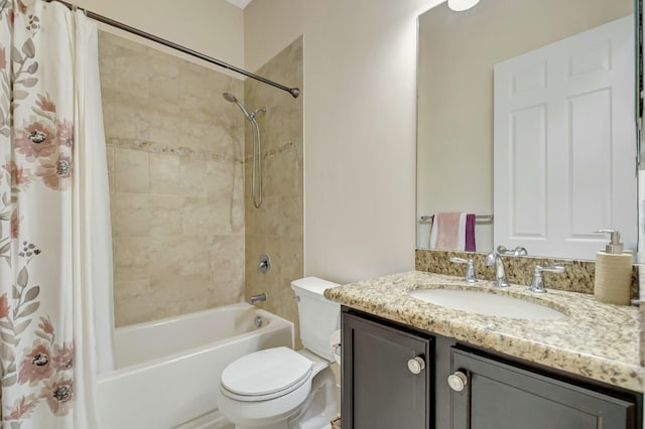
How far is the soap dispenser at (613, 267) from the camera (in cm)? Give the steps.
Edges: (615, 230), (612, 304)
True size: about 18.9 cm
Size in the image = sqrt((615 - 612)^2 + (304 - 230)^2) = 74 px
Focal length: about 290 px
Distance = focal length * true size / size in the image = 290 * 18.9 / 74 = 74.1 cm
